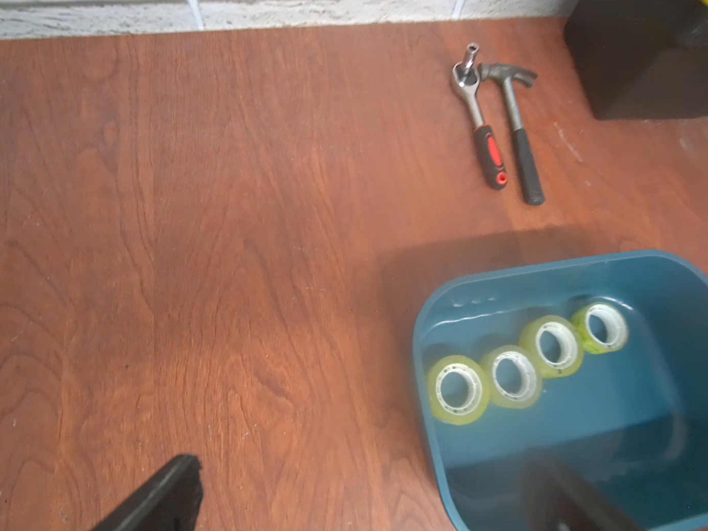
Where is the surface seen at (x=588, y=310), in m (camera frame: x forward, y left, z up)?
(0.291, -0.204, -0.036)

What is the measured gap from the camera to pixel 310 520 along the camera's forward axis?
0.817 ft

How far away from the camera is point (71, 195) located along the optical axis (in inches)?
12.68

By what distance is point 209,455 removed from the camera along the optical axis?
0.849ft

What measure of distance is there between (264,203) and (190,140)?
0.330 ft

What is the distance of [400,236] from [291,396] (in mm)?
162

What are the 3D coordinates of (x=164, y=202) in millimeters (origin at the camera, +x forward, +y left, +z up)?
(325, 174, 55)

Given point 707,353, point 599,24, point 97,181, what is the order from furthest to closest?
1. point 599,24
2. point 97,181
3. point 707,353

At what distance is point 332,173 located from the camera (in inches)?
13.57

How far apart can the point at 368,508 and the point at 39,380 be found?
0.265 meters

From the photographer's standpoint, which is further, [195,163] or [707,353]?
[195,163]

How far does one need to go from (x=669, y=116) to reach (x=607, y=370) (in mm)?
300

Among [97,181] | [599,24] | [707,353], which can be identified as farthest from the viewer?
[599,24]

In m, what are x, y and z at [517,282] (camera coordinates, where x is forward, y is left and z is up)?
(0.265, -0.128, -0.013)

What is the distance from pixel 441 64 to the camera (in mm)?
401

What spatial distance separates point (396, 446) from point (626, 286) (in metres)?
0.238

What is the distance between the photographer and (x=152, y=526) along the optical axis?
0.067 metres

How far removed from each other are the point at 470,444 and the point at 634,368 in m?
0.162

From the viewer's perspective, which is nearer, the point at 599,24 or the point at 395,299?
the point at 395,299

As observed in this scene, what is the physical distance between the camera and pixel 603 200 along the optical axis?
0.350 meters

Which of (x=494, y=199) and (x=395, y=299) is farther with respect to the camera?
(x=494, y=199)

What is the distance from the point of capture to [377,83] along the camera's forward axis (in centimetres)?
38.7

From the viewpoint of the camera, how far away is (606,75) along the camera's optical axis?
0.359 metres
